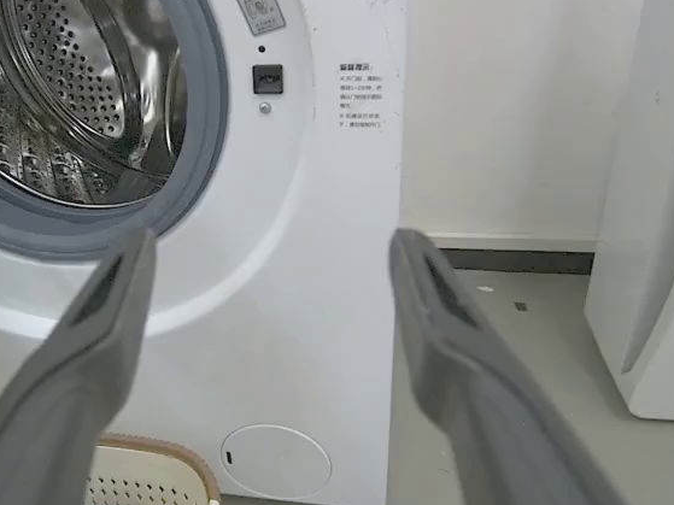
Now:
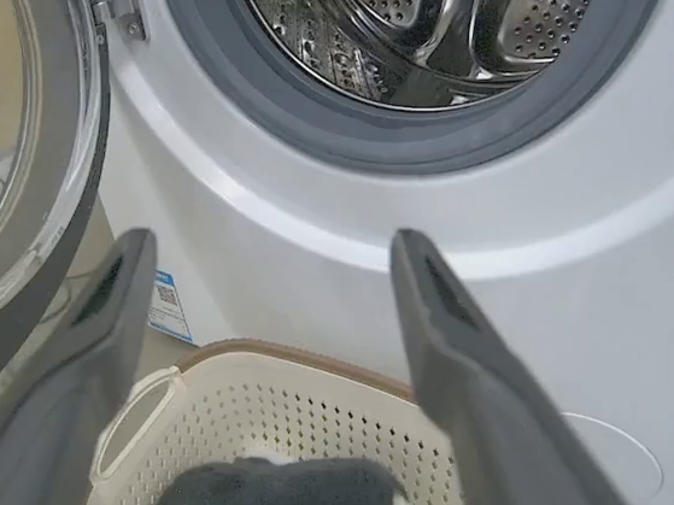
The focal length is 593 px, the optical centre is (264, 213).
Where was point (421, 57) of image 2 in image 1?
[135, 160]
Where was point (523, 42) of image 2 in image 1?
hidden
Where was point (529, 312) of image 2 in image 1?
[196, 355]
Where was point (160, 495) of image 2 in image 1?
out of view
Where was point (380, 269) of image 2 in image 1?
hidden
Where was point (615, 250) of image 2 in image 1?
[244, 290]
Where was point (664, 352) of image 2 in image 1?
[298, 360]
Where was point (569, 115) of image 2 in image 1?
[195, 199]
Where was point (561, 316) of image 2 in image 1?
[226, 349]
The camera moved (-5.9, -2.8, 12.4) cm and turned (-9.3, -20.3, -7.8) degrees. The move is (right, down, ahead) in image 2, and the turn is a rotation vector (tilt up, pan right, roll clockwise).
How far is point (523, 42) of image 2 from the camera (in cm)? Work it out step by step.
In image 1: hidden, so can't triangulate
Estimated depth ≈ 68.8 cm
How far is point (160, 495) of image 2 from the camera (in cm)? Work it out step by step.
In image 1: out of view, so can't triangulate
Estimated depth ≈ 51.2 cm
